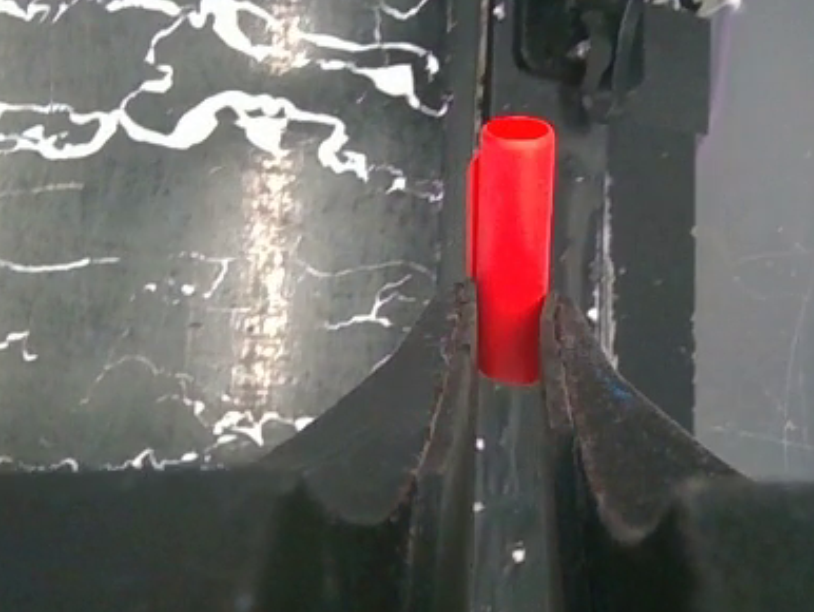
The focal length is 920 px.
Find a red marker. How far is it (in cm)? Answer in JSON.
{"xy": [515, 159], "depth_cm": 13.1}
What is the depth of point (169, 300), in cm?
34.3
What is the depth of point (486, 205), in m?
0.135
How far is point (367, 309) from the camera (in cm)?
38.0
